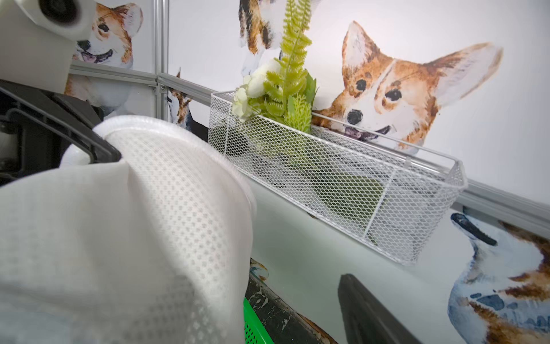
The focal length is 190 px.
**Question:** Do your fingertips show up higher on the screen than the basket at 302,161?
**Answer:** no

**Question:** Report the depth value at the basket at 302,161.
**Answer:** around 302 millimetres

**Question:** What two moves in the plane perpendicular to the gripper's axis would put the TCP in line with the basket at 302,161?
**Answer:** 53 millimetres to the right / 31 millimetres down

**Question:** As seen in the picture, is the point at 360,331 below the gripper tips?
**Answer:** yes

